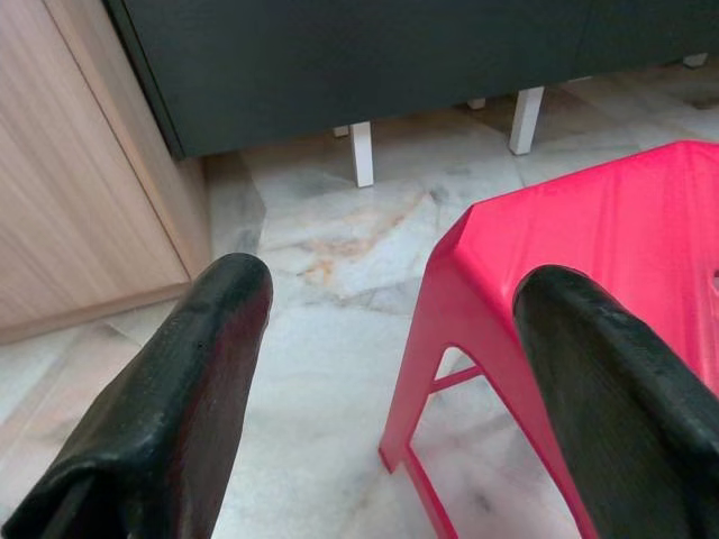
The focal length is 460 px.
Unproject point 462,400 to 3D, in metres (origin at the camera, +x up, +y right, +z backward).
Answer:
(-0.203, 0.151, -0.693)

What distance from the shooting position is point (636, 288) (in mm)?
252

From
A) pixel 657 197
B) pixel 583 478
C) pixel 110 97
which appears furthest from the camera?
pixel 110 97

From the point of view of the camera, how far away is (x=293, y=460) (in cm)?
64.6

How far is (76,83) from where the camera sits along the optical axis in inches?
20.28

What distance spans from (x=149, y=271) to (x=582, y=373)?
0.765 meters

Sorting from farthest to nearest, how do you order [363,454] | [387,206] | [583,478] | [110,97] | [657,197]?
[387,206] > [363,454] > [110,97] > [657,197] > [583,478]

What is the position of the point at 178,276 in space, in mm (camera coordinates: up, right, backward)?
(-14, -314, -759)

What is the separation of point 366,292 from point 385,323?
8.2 cm

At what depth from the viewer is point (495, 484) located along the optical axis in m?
0.608

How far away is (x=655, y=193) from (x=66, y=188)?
26.30 inches

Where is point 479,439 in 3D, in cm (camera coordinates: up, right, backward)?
(-24.8, 16.6, -65.0)

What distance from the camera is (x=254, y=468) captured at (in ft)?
2.103

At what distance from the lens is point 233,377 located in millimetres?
78

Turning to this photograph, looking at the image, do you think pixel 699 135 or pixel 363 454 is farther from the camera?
pixel 699 135

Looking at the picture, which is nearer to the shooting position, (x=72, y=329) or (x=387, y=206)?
(x=72, y=329)

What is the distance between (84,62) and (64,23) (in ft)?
0.136

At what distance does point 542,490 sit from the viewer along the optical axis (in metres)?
0.600

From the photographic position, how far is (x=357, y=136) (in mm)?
972

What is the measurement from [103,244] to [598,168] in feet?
2.173

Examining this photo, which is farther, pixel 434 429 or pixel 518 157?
pixel 518 157

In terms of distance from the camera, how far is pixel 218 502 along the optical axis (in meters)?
0.075

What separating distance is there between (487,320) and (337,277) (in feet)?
2.078
